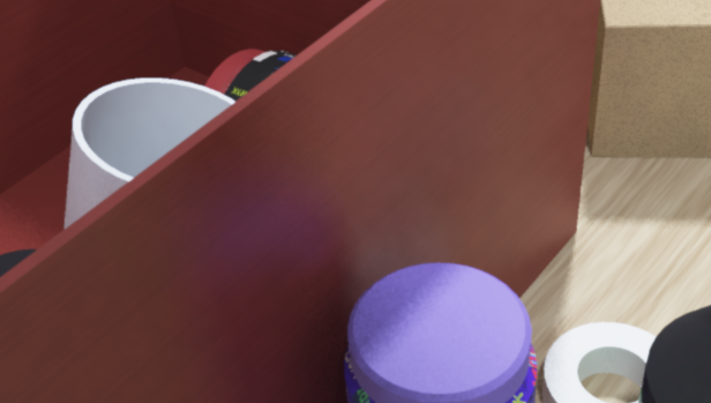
Input: I want the one farther from the camera, the spot at 267,402 or the spot at 653,179.
Output: Between the spot at 267,402 and the spot at 653,179, the object deeper in the scene is the spot at 653,179.
Input: What's the camera depth reading for the jar seen at 440,372? A rough figure will do.
Output: From the lens, the jar seen at 440,372 is about 31 cm away.
Input: Does the spot at 487,43 appear deeper in the image than the box seen at 690,60? Return a boolean.
Output: false
Input: How far away does the spot at 405,254 sit from the point where this was shot? A rough figure will do.
Output: The spot at 405,254 sits 38 cm from the camera.
Input: Which is at a greater distance from the camera, the spot at 561,223 or the spot at 94,366?
Output: Between the spot at 94,366 and the spot at 561,223, the one that lies farther from the camera is the spot at 561,223.
Input: how far the jar seen at 440,372 from the box seen at 690,60
A rough figure will do.
Output: The 3D distance between the jar seen at 440,372 and the box seen at 690,60 comes to 29 cm.
Input: So how far is the spot at 267,402 from the spot at 653,179? A rough figure will do.
Output: From the spot at 267,402 to the spot at 653,179 it is 31 cm.
Input: Find the distance between the spot at 626,56 and the camera. A rough figure will do.
Output: The camera is separated from the spot at 626,56 by 53 cm.
